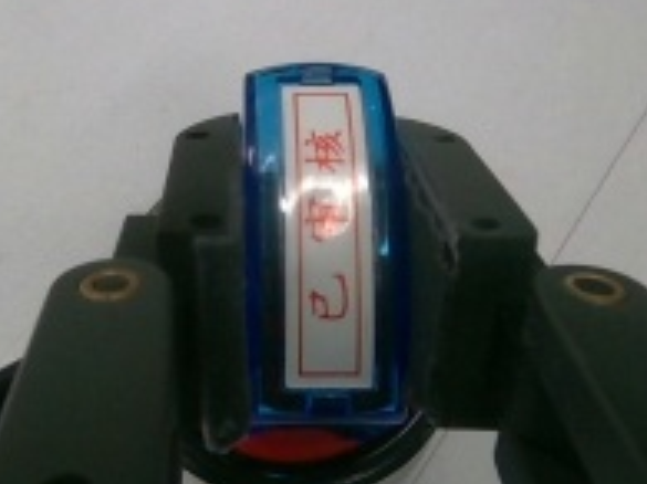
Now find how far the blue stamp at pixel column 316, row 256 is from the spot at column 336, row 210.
About 0.3 in
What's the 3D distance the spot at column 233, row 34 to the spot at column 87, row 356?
About 4.6 in
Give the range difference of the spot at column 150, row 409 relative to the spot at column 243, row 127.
About -1.8 in
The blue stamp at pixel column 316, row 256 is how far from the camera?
About 3.9 in
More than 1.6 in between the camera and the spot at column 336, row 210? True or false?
True
